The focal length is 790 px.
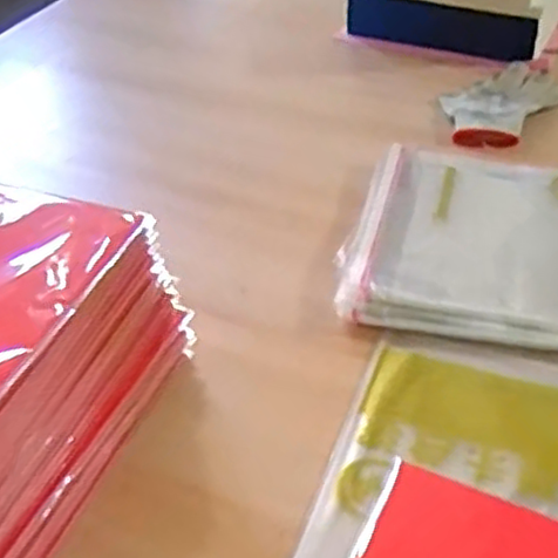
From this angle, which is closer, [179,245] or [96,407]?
[96,407]

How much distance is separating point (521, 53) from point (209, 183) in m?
0.441

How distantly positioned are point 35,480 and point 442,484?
0.867ft

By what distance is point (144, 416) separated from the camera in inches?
23.61

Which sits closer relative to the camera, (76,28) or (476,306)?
(476,306)

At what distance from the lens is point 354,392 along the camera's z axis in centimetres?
61.6

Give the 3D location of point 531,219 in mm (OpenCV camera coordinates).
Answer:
(237, -56, 738)

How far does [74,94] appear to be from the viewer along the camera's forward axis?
1.023 meters

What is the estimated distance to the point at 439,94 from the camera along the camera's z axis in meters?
0.925

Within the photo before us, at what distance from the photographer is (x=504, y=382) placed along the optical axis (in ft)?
2.002

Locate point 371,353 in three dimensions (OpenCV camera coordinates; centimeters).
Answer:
(7.4, 5.9, 64.2)

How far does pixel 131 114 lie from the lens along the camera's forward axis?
3.170 ft

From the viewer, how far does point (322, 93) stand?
0.935 metres

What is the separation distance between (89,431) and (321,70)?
60.9cm

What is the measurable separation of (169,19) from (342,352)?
0.697 metres

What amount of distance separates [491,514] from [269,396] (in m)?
0.182

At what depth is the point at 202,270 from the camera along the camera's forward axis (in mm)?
736

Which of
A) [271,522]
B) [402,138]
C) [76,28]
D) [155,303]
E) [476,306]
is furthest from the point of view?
[76,28]

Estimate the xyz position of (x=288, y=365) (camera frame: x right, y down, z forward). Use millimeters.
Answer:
(8, 68, 643)

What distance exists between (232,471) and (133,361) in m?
0.106

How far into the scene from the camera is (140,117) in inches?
37.61

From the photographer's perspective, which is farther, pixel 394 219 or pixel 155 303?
pixel 394 219

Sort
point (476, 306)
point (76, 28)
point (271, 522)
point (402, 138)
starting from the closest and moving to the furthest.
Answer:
point (271, 522) < point (476, 306) < point (402, 138) < point (76, 28)
